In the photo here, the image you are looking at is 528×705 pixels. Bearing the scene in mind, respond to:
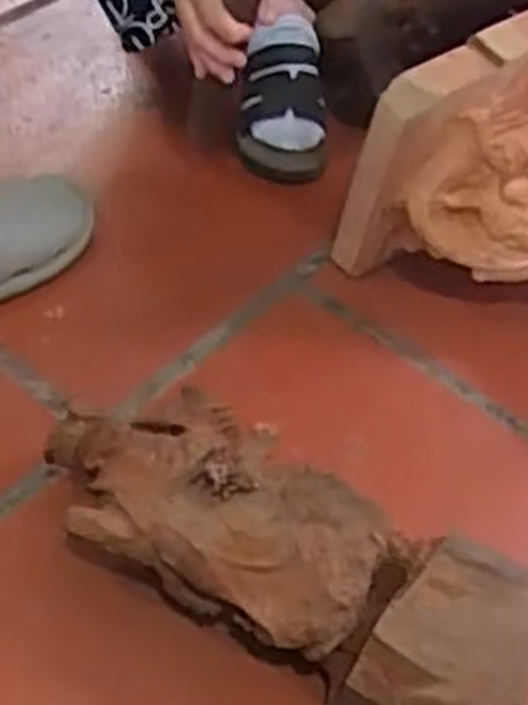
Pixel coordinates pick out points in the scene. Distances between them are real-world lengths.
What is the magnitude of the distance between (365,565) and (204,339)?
0.984 feet

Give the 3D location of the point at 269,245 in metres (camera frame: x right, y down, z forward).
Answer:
(0.004, -0.101, 0.987)

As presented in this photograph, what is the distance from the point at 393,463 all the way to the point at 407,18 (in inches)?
18.36

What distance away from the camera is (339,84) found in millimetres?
1119

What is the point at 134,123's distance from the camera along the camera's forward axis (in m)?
1.082

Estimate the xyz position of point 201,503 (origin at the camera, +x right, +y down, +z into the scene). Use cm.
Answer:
(-4.3, 10.4, 70.4)

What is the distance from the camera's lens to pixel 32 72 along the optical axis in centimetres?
115.0

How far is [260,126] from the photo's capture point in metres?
1.076

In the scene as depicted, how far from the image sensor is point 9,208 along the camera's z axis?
0.959 meters

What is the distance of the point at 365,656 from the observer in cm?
64.7

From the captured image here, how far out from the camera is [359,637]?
68.9cm

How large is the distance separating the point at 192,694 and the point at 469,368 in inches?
16.52

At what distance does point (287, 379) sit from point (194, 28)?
30.2 centimetres

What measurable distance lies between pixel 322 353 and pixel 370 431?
8.4cm

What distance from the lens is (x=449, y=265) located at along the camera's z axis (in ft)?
3.153

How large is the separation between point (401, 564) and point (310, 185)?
0.481 m

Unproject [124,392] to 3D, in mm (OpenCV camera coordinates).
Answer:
(-122, 36, 903)

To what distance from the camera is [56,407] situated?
2.810 feet
